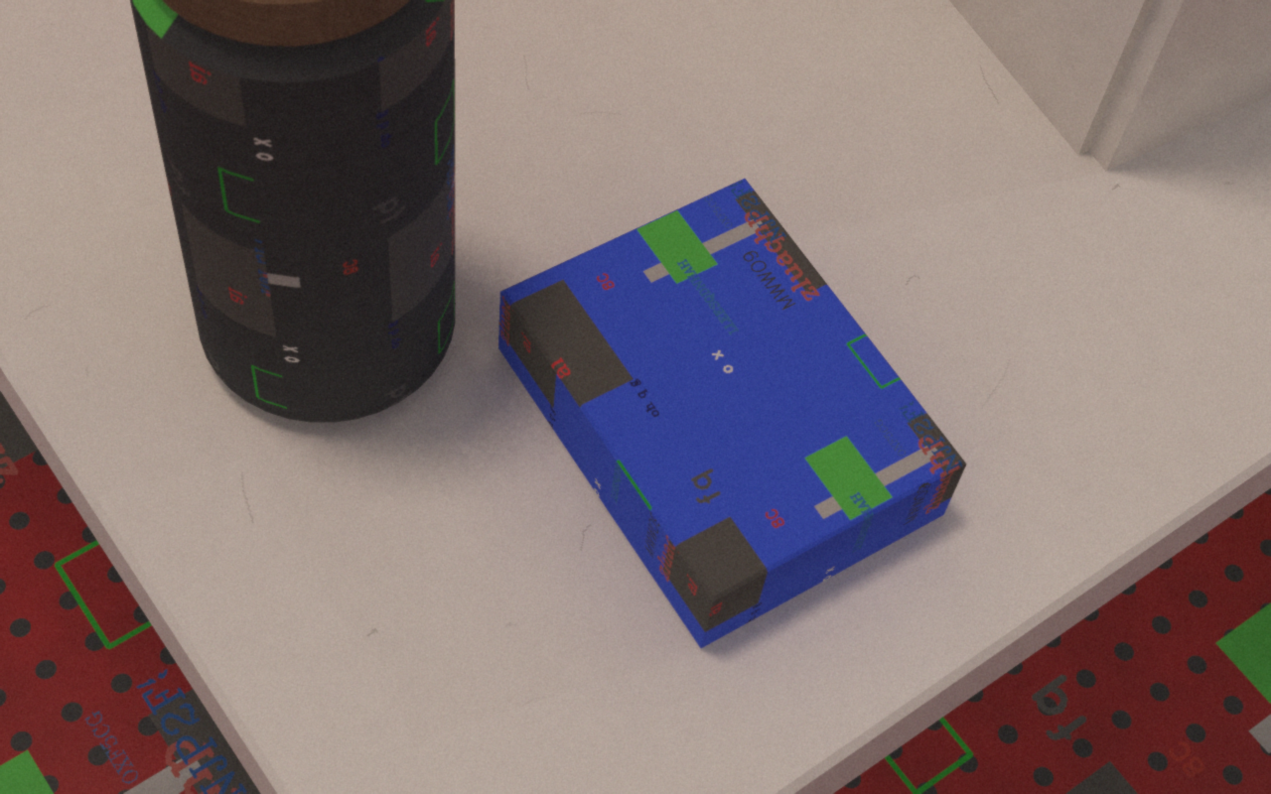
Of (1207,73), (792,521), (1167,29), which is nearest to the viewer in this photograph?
(792,521)

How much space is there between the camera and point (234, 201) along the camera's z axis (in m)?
0.399

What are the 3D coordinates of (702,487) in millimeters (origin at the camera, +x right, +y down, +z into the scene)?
(15, 20, 445)

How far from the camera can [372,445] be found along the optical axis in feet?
1.557

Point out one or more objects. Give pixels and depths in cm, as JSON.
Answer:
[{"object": "box", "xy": [726, 408], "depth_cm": 45.6}]

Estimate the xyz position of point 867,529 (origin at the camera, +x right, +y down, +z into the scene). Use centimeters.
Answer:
(5.2, 3.0, 45.2)

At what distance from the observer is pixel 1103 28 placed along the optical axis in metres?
0.503

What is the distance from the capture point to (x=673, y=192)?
0.519 meters

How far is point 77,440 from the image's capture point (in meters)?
0.469

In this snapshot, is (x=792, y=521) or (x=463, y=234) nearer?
(x=792, y=521)

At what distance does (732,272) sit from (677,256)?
0.014 metres

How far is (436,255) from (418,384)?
4.5 centimetres

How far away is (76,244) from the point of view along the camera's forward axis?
49.7cm

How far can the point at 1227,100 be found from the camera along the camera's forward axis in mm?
539

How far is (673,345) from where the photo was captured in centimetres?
46.4

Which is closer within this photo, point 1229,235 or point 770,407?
point 770,407

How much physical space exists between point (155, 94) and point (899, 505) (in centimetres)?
18.4
